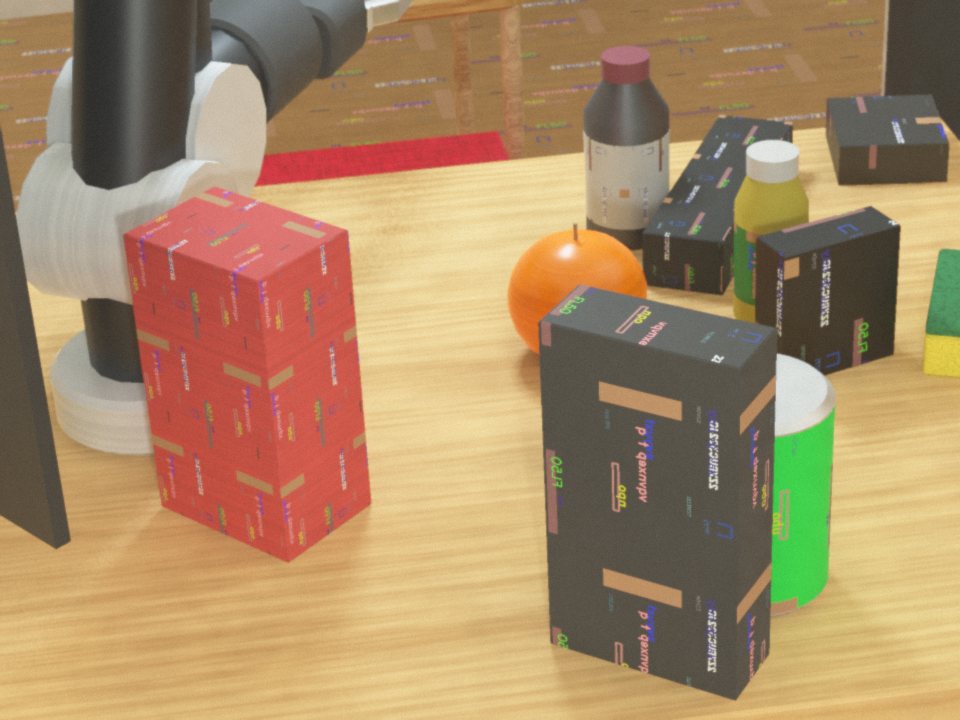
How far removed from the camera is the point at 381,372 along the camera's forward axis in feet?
4.20

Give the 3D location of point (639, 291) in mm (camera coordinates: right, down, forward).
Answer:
(90, -39, 1250)

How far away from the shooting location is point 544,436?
991mm

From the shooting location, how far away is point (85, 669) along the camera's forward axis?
105.0 cm

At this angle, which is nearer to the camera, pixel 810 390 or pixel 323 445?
pixel 810 390

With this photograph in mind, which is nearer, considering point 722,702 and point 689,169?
point 722,702

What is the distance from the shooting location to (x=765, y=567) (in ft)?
3.29

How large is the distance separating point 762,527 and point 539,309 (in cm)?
28.8

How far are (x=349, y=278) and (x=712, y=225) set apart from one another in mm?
327

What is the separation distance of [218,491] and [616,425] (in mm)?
256

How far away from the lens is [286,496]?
1100mm

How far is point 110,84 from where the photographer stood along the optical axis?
3.770ft

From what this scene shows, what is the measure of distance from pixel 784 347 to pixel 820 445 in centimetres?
21.4

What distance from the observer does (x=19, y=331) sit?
88.1 cm

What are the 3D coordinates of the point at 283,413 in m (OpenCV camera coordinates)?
(-0.096, 0.026, 1.080)

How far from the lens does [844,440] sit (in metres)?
1.19

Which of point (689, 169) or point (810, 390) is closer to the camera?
point (810, 390)

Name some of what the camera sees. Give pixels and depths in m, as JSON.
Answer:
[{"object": "box", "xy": [705, 209], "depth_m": 1.360}]
